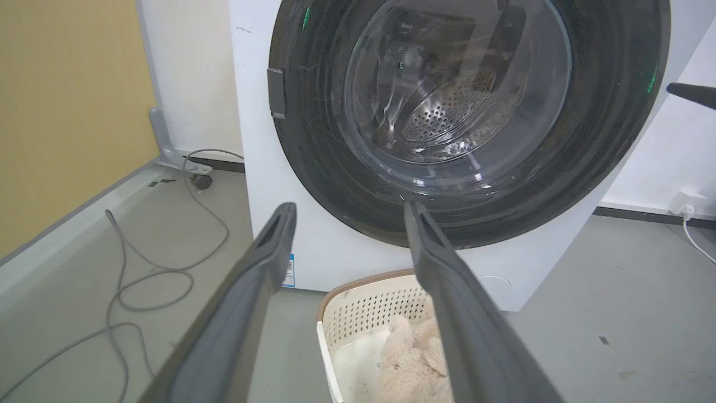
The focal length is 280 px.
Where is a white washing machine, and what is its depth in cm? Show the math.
Location: (463, 105)
Edge pixels: (245, 155), (625, 155)
Apparent size = 625 − 245 = 380 px
True size ≈ 55.3 cm
Depth = focal length × true size ÷ apparent size = 280 × 55.3 ÷ 380 = 40.7 cm
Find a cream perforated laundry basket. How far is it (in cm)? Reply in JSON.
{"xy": [361, 305], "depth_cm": 53.9}
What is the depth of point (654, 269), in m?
0.841
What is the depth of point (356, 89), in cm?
40.7
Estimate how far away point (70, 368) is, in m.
0.471
